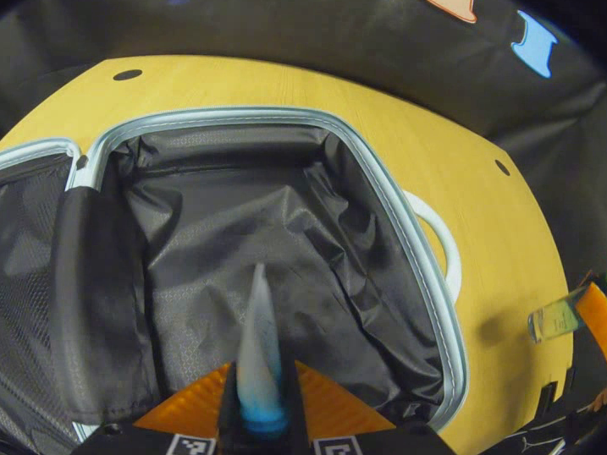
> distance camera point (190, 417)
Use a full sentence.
The depth of point (190, 417) is 6.8 centimetres.
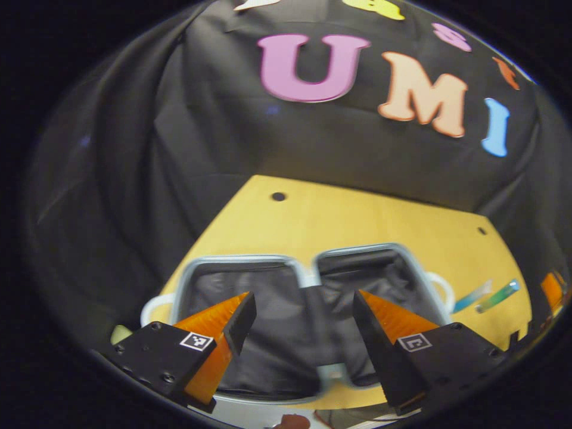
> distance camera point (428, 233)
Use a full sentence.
The depth of point (428, 233) is 47.2 centimetres.
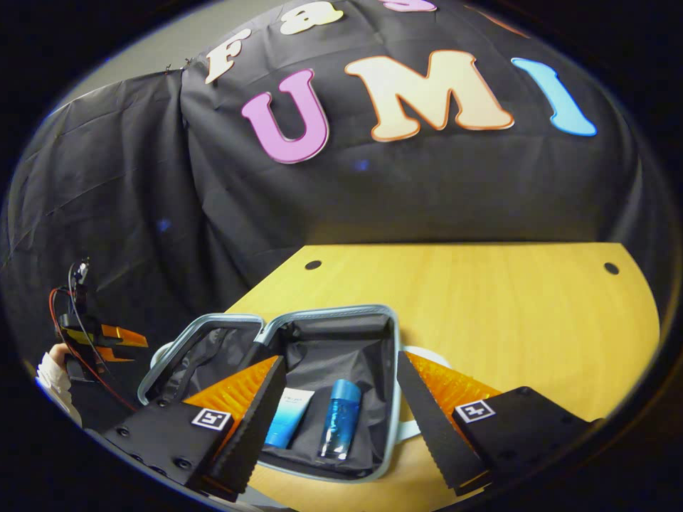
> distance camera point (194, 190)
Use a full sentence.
The depth of point (194, 190) is 100.6 centimetres.
